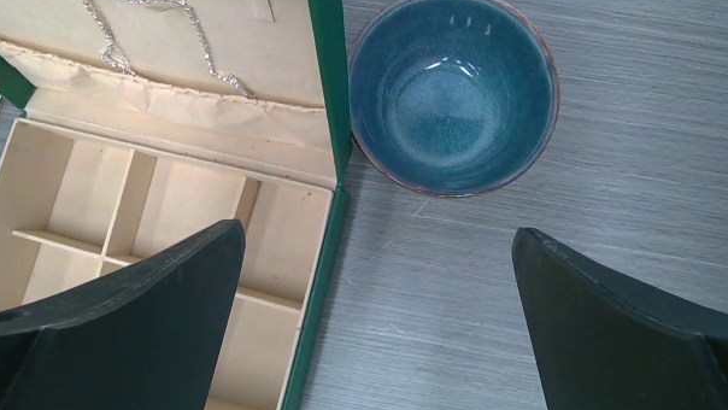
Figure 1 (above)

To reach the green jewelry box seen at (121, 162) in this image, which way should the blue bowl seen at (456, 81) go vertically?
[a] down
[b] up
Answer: a
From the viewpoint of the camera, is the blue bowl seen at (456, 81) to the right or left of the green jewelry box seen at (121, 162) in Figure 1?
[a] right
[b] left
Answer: a
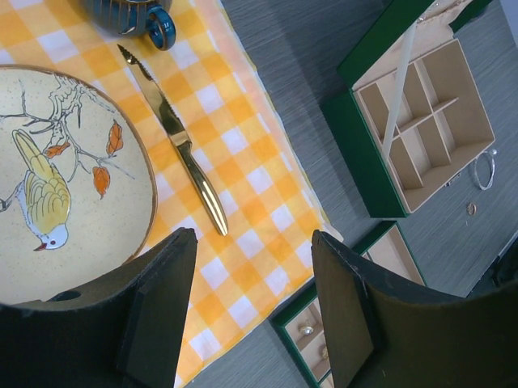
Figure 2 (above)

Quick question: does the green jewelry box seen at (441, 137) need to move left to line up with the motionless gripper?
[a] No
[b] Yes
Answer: b
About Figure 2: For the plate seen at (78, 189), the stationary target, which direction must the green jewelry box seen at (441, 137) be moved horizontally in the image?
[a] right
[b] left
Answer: b
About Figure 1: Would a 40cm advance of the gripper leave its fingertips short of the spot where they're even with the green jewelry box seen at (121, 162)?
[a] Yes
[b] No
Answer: b
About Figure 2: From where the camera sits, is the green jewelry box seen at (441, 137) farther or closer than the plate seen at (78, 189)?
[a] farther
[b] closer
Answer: a
